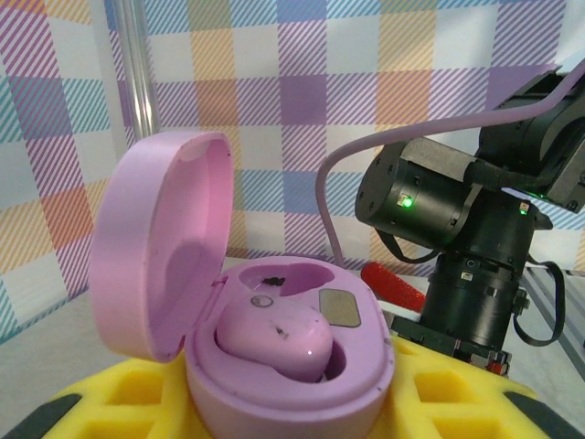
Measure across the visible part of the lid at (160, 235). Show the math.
Actual size ≈ 4.1 cm
Endpoints: (139, 356), (179, 131)
Size in the image = √((179 − 139)² + (356 − 131)²) = 229 px
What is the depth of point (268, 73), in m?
0.666
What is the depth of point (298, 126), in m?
0.683
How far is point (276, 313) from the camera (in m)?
0.067
